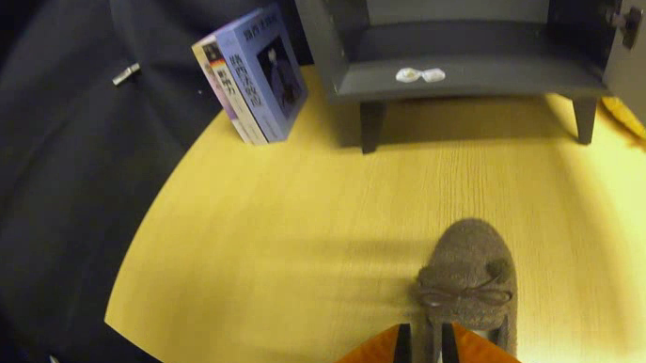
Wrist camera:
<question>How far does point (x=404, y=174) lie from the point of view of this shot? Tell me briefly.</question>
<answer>0.401 m from the camera.</answer>
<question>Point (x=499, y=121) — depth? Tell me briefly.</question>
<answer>0.421 m or so.</answer>
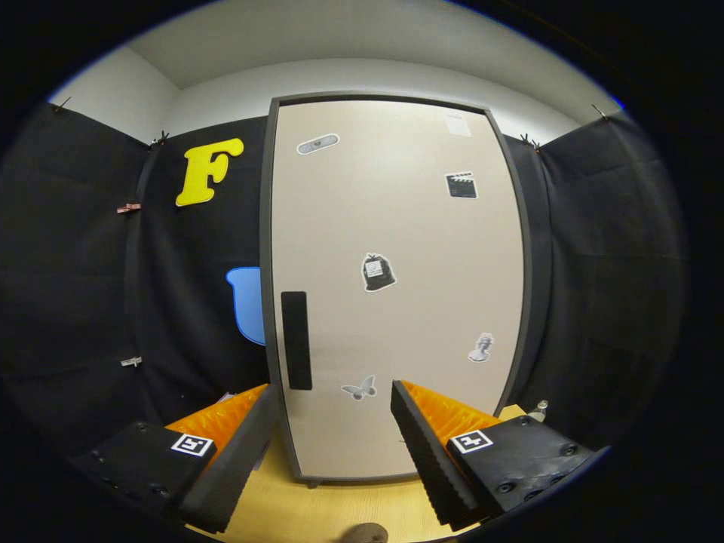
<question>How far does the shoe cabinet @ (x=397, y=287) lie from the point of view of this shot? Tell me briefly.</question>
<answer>0.296 m from the camera.</answer>
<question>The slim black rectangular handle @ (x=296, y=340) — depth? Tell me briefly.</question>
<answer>0.296 m or so.</answer>
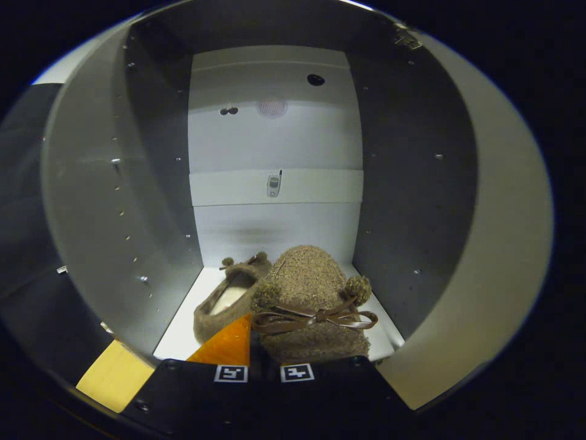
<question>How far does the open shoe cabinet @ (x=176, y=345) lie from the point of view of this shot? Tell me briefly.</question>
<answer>0.180 m from the camera.</answer>
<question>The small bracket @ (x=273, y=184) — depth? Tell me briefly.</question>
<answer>0.377 m or so.</answer>
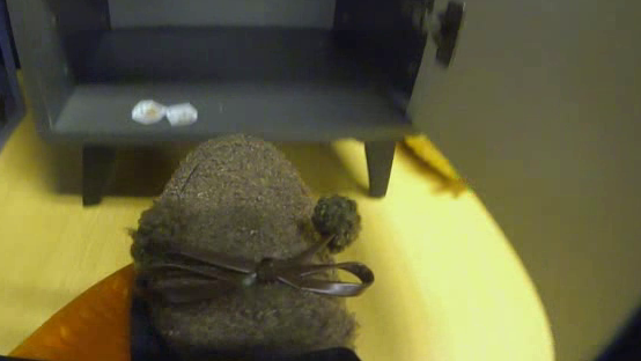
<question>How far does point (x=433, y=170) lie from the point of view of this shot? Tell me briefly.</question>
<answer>0.525 m from the camera.</answer>
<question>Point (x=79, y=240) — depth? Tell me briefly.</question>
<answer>0.314 m or so.</answer>
